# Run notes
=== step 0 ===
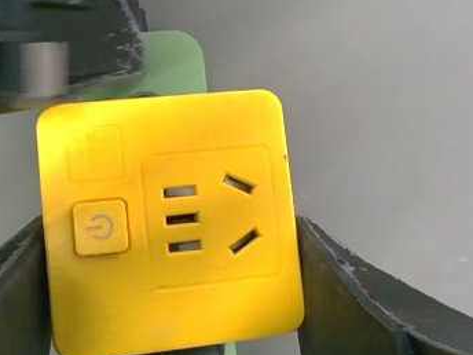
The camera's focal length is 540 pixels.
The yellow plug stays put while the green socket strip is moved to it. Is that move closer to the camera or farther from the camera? Closer
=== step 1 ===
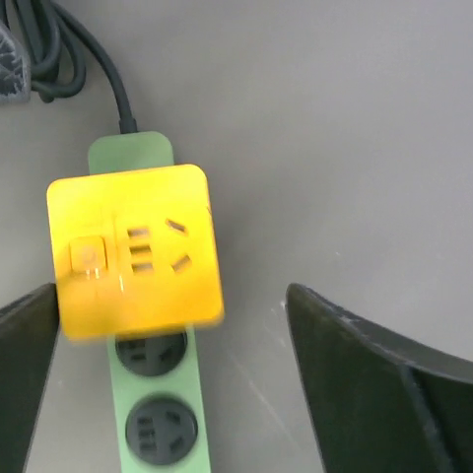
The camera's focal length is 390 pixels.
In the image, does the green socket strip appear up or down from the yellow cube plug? Down
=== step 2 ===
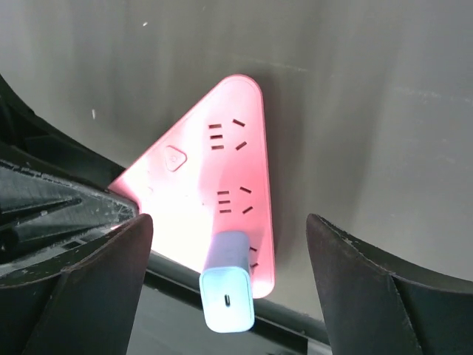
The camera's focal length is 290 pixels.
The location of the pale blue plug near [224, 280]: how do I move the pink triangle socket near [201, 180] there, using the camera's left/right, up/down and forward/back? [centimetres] Right 1.5 centimetres, down 5.2 centimetres, back 2.7 centimetres
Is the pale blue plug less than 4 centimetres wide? Yes
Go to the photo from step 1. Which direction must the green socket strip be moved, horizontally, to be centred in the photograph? Right
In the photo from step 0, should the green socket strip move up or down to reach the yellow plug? Down
